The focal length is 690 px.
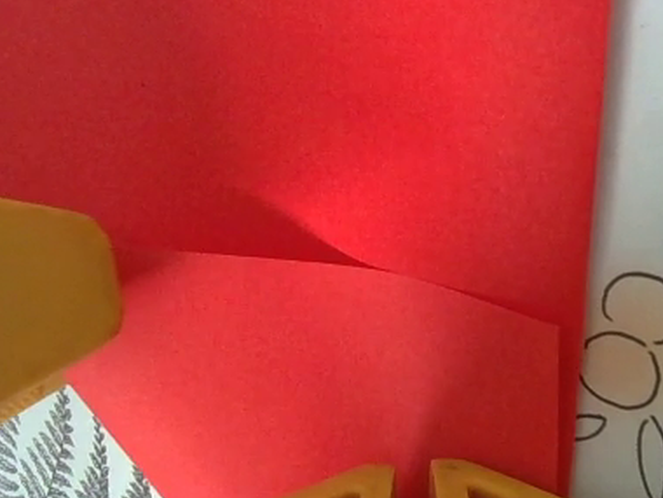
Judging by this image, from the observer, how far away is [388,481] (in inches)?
3.32

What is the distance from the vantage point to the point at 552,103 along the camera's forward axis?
0.073 meters

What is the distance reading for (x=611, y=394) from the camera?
7.6 centimetres

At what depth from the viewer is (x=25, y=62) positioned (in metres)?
0.135

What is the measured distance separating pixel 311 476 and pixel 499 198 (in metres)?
0.052

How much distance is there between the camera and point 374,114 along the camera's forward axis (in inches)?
3.43

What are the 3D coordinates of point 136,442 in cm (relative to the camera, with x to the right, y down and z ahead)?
(-3.5, 3.5, 12.8)

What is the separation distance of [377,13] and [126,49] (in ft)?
0.162

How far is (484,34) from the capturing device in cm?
7.7

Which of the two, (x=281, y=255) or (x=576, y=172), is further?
(x=281, y=255)

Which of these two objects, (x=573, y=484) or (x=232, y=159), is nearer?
(x=573, y=484)

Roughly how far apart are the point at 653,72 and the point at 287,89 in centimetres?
4.8

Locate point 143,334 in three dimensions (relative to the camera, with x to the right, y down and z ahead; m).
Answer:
(-0.031, 0.014, 0.118)

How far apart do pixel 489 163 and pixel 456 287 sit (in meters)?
0.016

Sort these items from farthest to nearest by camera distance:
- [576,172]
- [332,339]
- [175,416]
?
[175,416] → [332,339] → [576,172]

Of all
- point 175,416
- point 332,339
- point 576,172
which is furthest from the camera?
point 175,416

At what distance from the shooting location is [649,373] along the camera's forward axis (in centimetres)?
7.2

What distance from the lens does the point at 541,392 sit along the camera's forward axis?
7.9 cm

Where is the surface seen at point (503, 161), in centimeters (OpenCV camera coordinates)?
(2.0, -1.0, 7.8)

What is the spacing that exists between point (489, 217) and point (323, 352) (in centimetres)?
3.2

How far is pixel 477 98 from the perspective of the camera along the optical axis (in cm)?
7.8

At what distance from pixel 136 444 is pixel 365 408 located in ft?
0.175
